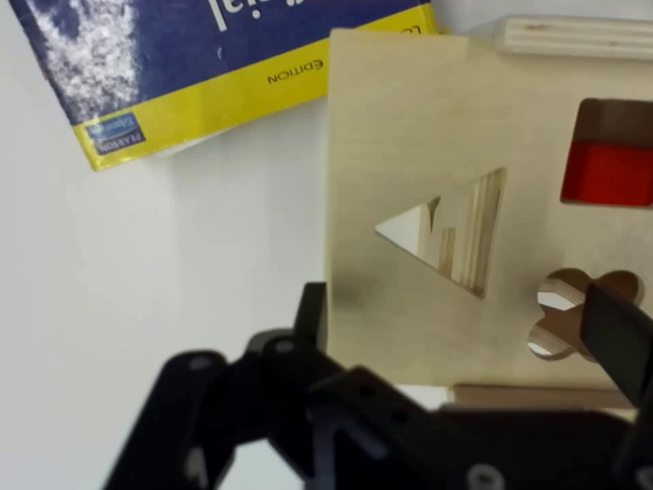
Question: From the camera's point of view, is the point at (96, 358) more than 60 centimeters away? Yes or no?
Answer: No.

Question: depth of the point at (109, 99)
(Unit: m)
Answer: 0.250 meters.

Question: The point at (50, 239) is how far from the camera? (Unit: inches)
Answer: 13.1 inches.

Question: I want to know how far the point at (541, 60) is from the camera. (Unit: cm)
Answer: 14.4 centimeters.

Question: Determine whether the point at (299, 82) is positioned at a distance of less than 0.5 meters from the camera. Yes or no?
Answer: Yes.

